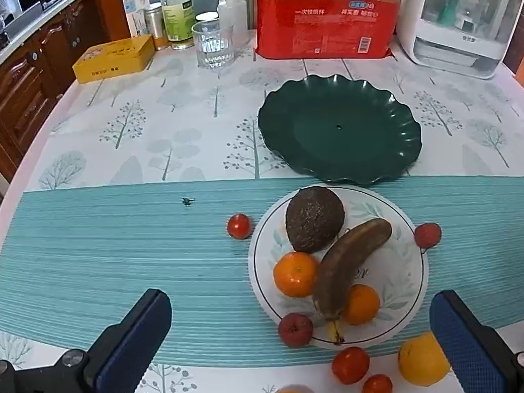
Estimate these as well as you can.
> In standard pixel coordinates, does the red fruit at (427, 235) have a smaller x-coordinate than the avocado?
no
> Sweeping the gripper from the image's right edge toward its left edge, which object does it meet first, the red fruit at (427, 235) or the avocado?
the red fruit
